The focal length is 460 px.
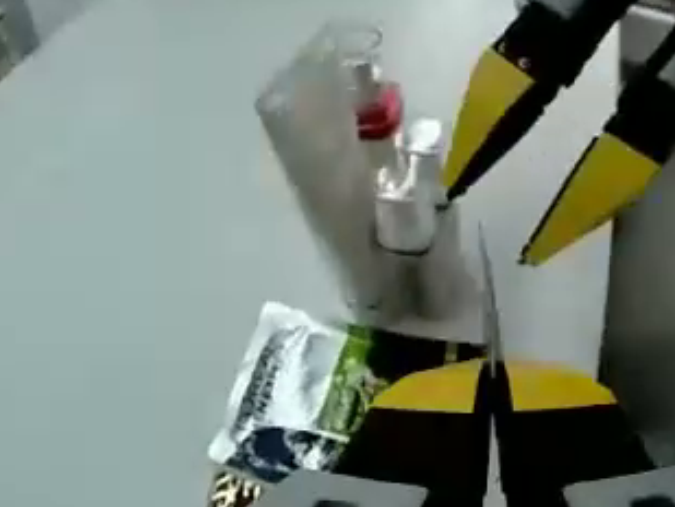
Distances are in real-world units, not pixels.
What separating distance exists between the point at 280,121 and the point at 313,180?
33mm

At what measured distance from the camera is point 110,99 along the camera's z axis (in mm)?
572

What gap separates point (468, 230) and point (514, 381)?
23.6 cm

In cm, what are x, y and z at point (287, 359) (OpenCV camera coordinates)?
(-3.5, 6.8, 29.5)

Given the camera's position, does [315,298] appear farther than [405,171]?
Yes

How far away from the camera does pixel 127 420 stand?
29.4 cm

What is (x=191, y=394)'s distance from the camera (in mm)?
297

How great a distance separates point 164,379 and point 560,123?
38.7 centimetres

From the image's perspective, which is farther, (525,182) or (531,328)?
(525,182)

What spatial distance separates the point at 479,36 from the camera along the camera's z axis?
1.571ft

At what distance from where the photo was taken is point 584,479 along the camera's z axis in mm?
61

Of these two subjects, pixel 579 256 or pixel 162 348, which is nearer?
pixel 579 256

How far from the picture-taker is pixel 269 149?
424 millimetres

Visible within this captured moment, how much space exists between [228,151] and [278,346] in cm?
21.5

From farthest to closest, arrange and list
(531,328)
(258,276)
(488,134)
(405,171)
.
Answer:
1. (258,276)
2. (531,328)
3. (405,171)
4. (488,134)

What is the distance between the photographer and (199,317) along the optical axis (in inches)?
13.03

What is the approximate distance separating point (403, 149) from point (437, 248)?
5.5 cm

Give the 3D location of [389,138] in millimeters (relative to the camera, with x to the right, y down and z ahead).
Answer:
(25, -56, 222)

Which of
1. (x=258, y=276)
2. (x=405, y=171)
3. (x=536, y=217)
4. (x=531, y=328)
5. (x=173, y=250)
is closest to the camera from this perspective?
(x=405, y=171)

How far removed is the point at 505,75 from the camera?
0.416 ft

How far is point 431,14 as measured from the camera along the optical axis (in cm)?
53.1

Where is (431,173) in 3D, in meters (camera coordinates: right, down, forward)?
(0.045, -0.038, 0.215)

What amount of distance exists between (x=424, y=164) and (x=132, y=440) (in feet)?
0.886
